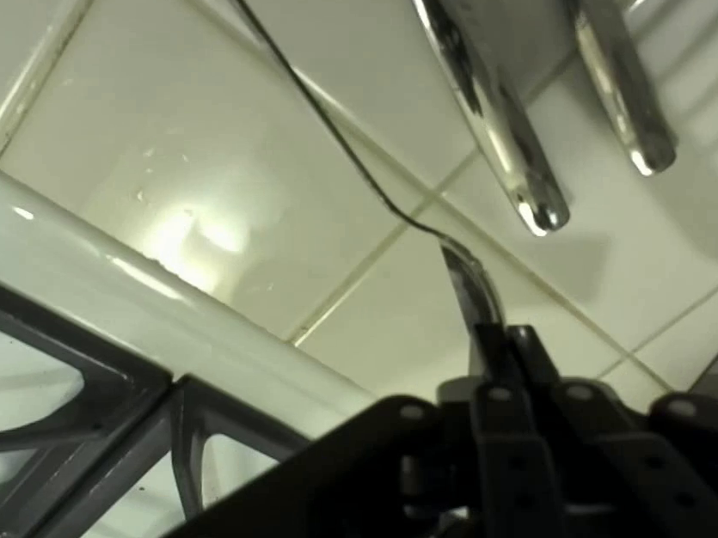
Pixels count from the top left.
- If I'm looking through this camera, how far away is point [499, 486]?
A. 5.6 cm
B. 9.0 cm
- B
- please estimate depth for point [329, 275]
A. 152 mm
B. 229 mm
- B
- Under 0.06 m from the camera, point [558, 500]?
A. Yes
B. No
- B
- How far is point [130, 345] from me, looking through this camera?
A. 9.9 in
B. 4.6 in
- A
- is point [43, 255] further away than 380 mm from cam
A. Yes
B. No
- B
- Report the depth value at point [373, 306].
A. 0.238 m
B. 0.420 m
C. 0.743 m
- A
